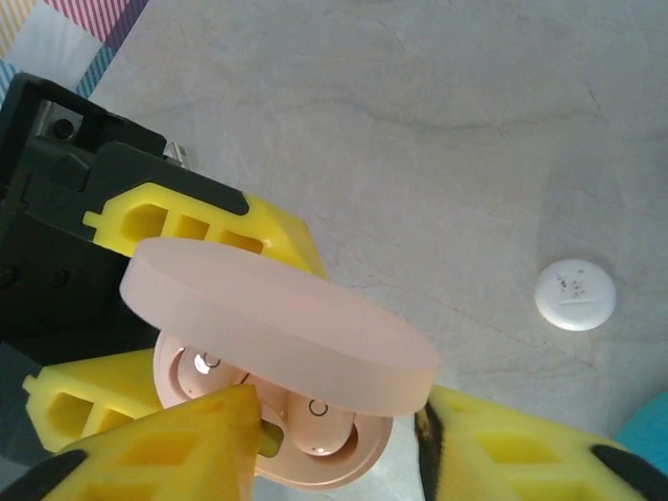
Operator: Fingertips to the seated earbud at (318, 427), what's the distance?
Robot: Approx. 0.7 cm.
